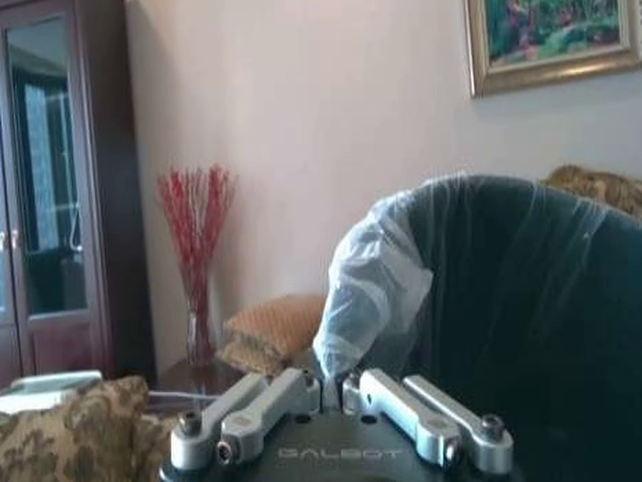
How far is the point at (29,412) from me, looking through this camera? Answer: roughly 0.99 metres
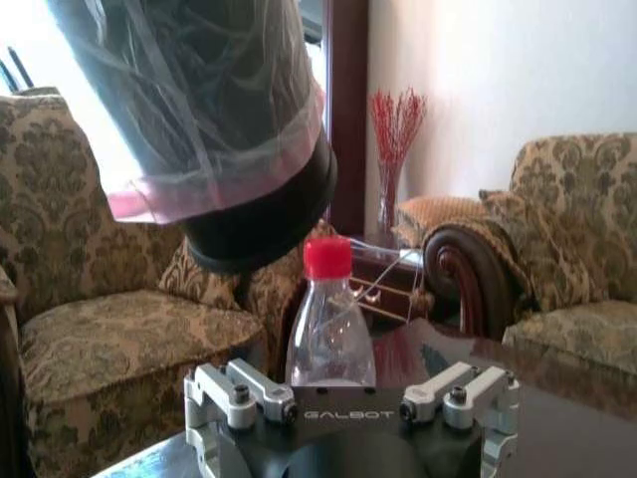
How far is the point at (496,218) from me, looking through this camera? Answer: roughly 1.23 metres
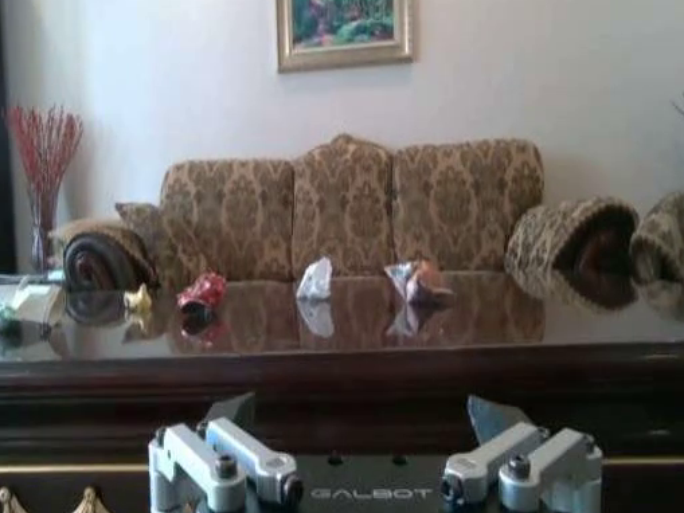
How far is the point at (516,90) from me, looking through this camera? Answer: roughly 2.51 metres
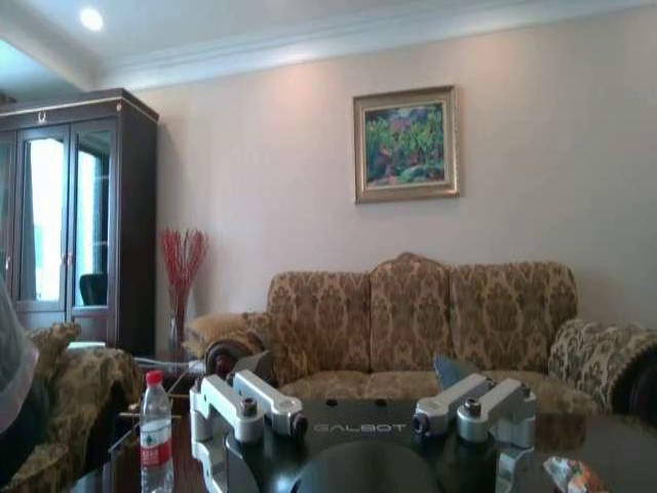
How far is the point at (89,145) from me, looking through this camera? Answer: roughly 2.64 metres
